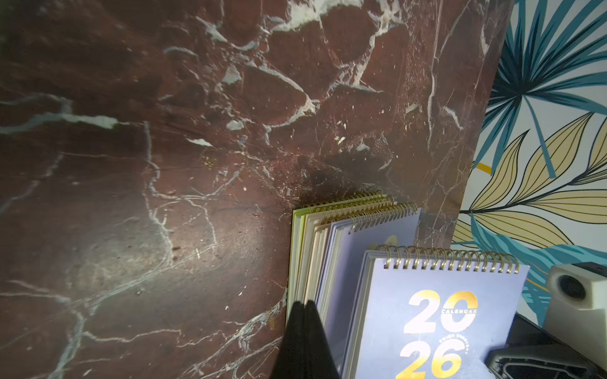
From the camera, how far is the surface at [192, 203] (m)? Maybe 0.154 meters.
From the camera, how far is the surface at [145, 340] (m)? Maybe 0.155 meters.
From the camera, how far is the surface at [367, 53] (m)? Maybe 0.228 meters.
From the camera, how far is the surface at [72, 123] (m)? Maybe 0.109 meters.
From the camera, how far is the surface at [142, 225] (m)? Maybe 0.138 meters.
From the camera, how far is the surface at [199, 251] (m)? Maybe 0.165 meters.
